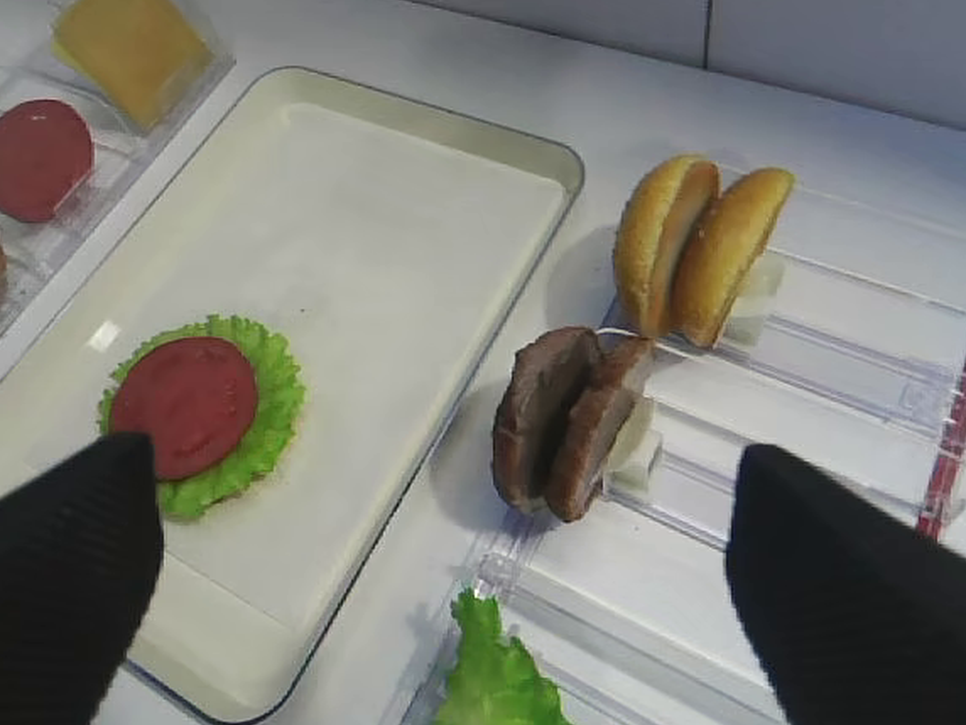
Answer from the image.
(1) Is the red strip at (943, 496) within a radius of 9 in around the gripper fingertips?
Solution: no
